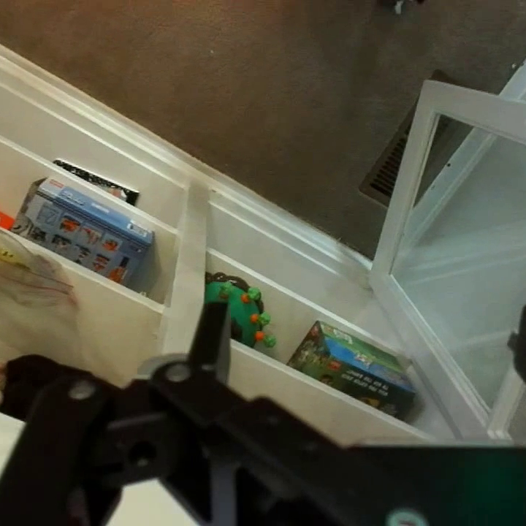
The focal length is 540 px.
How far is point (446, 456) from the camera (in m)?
0.093
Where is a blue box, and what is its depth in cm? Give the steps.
Pixel: (90, 230)
Edges: (23, 200), (146, 261)
Size in the image = √((146 − 23)² + (261 − 200)²) = 137 px
Real size ≈ 20.8 cm
Distance from the camera = focal length × real size ÷ size in the image = 540 × 20.8 ÷ 137 = 82.0 cm
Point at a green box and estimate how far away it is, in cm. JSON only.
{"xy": [353, 369], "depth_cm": 95.2}
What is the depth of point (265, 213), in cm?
129.6
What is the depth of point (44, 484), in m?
0.083
